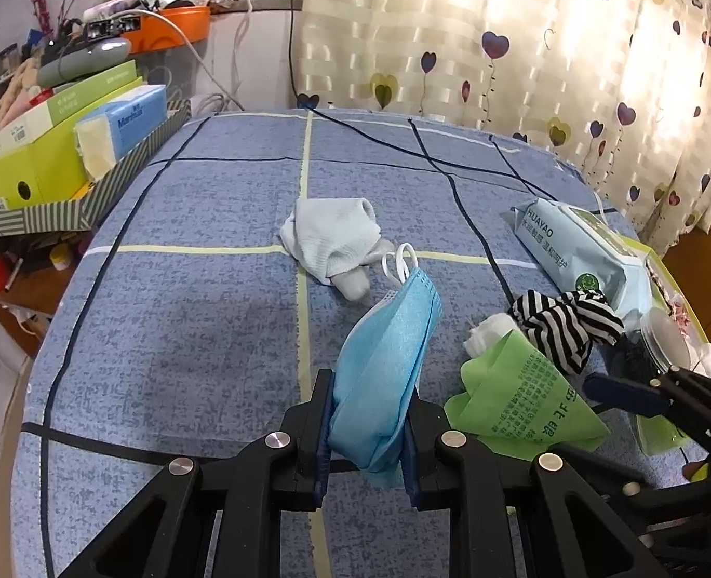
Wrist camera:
> Say the depth of the pale blue face mask near x=388, y=359. [inches] A rough figure will do.
4 in.
> Using depth, how far is the pale blue face mask near x=388, y=359 from the spot at x=210, y=319 (inches)? A rough figure will do.
5 in.
> Could you estimate how far the spot at x=210, y=319 is from the camera (inches)? A rough figure will do.
7 in.
> Work out which of the spot at x=240, y=464 and the blue checked bedspread near x=180, y=317 is closer to the camera.
The spot at x=240, y=464.
> Give the depth of the spot at x=268, y=265 relative to the camera. [inches] A rough figure will do.
9 in.
